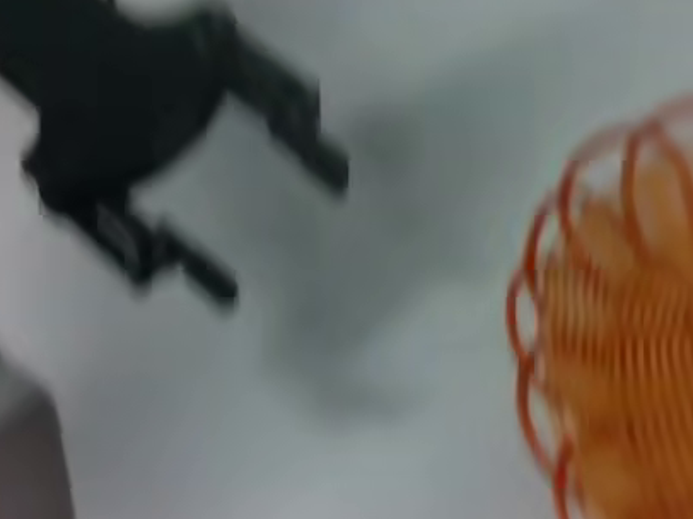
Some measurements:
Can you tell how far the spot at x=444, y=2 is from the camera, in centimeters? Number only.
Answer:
44.7
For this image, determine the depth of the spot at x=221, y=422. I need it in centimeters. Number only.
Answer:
38.4
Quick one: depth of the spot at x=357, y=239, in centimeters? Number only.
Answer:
40.1
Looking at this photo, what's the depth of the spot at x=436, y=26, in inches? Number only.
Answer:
17.4
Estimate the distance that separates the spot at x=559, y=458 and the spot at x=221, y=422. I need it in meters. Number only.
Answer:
0.140
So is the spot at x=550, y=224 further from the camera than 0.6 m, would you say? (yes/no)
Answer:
No
